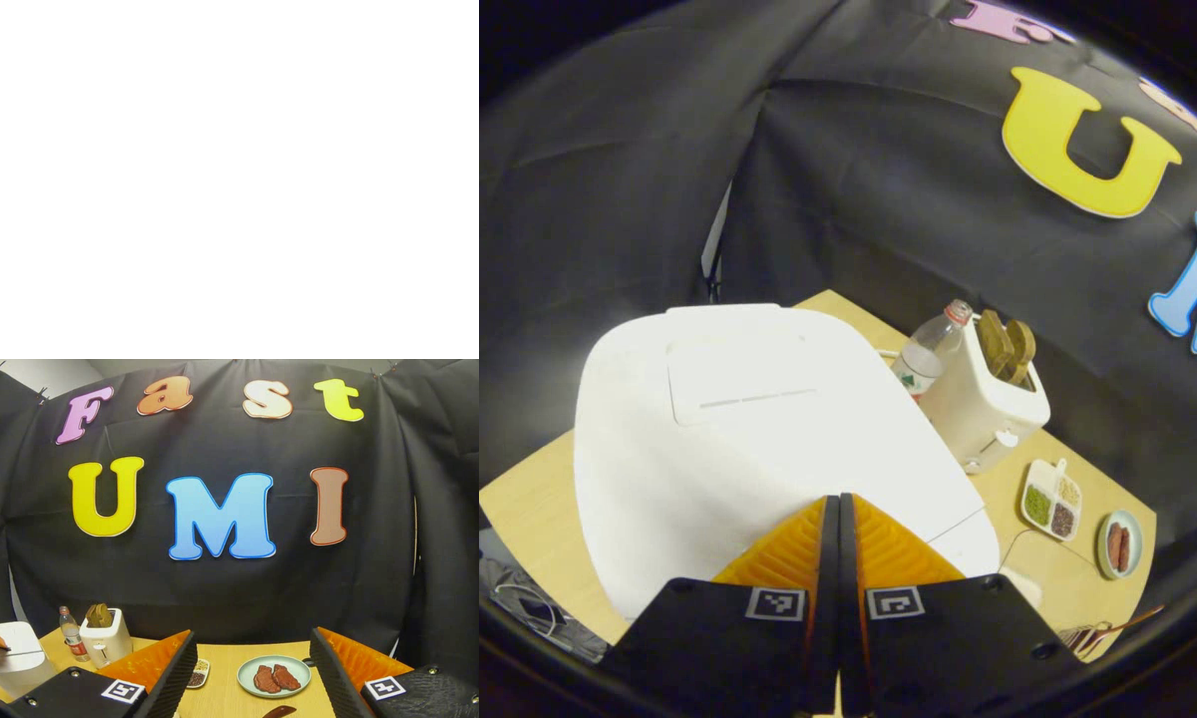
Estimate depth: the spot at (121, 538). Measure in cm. 71.3 centimeters
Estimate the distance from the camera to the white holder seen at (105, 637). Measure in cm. 48.3 centimeters
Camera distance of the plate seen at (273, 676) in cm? 47.7 centimeters
